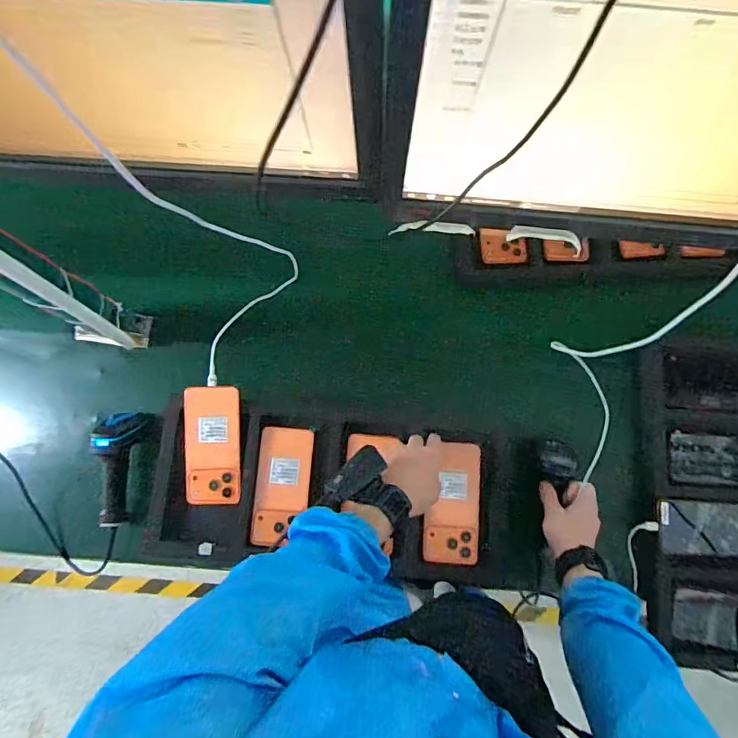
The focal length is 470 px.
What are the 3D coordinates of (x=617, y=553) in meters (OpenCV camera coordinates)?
(0.376, 0.280, 0.716)

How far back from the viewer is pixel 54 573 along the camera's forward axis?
4.700ft

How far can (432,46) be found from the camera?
0.206m

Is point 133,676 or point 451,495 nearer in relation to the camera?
point 133,676

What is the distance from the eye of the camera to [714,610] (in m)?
0.668

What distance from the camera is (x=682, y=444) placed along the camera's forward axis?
725 millimetres

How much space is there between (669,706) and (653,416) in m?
0.450

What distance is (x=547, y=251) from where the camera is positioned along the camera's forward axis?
80.2 centimetres

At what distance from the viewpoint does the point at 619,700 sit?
1.368 ft

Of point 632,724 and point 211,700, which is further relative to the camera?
point 632,724

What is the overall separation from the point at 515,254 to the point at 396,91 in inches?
24.21

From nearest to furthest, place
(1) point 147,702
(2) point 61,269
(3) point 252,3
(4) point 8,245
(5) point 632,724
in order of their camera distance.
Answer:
1. (3) point 252,3
2. (1) point 147,702
3. (5) point 632,724
4. (4) point 8,245
5. (2) point 61,269

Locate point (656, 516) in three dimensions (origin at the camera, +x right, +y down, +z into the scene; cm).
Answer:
(42.5, 21.9, 69.9)

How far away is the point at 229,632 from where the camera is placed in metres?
0.354

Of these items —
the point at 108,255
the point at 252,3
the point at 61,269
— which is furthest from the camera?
the point at 108,255

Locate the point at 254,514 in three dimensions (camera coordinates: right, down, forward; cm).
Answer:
(-16.1, 20.3, 65.9)

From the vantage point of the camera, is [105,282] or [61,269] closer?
[61,269]

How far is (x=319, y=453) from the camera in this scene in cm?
68.2

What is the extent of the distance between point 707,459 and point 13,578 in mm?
1823

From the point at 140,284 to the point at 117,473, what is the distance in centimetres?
29.8

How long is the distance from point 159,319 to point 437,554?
59.0 centimetres

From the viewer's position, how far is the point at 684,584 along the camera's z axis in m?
0.676

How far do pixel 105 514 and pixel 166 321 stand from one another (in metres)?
0.324
